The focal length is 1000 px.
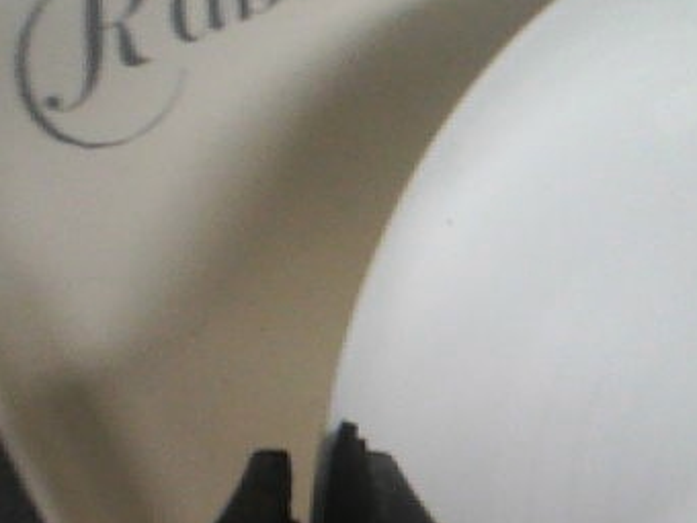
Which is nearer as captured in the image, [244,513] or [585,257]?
[244,513]

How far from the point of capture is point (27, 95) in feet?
0.573

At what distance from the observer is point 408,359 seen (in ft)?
0.565

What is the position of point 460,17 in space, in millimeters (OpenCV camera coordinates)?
(22, -47, 198)

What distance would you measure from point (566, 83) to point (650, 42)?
0.055 feet

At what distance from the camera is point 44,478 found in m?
0.159

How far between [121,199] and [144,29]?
0.032 meters

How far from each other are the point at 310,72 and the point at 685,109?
69 mm

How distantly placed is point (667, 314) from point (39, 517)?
0.118 m

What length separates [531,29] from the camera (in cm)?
16.9

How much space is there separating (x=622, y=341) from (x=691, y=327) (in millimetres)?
15

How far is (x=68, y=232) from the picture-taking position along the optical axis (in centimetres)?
17.3

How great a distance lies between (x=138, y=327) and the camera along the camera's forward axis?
0.174m

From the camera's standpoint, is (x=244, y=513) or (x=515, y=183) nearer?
(x=244, y=513)

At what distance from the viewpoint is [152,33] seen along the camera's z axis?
182 millimetres

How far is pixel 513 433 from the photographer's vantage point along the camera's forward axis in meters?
0.179

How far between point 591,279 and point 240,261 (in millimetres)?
64

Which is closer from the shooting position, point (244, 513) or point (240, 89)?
point (244, 513)

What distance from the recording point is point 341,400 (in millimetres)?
167

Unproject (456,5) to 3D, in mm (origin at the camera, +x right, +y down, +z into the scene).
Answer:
(21, -50, 199)

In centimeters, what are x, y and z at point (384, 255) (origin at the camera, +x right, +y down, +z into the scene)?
(0.6, -0.1, 17.0)
